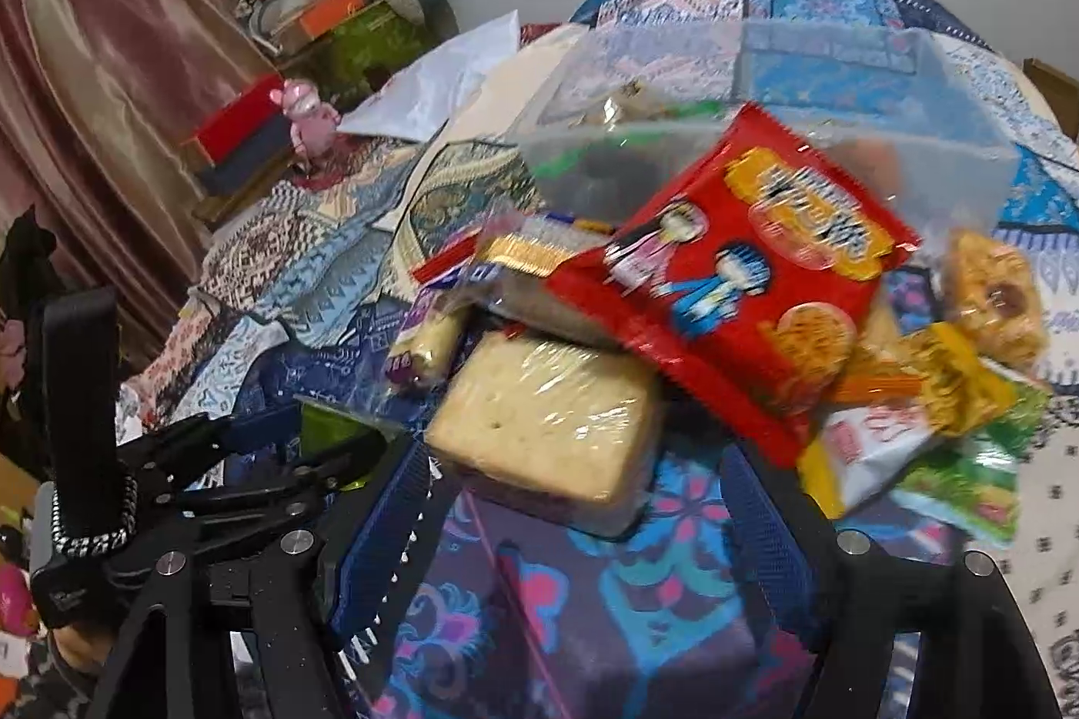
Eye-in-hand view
Left or right: which way does the red biscuit bag near (748, 272) travel to reach the cracker block near (548, 422) in this shot?
left
Find the red biscuit bag near (748, 272) in the image. Is the pink toy to the right or left of it?
left
In the wrist camera image, which vertical direction is the cracker block near (548, 422) from the pink toy? Reply with down or up.
down
On screen, must the red biscuit bag near (748, 272) move down or up to reach the cracker block near (548, 422)?
down
Quick one: the cracker block near (548, 422) wider than 40 millimeters?
Yes
The cracker block near (548, 422) is where the pink toy needs to go. Does it have to move closer to the camera or farther from the camera?
closer
To reach where the pink toy sits, must the red biscuit bag near (748, 272) move closer to the camera or farther from the camera?
farther
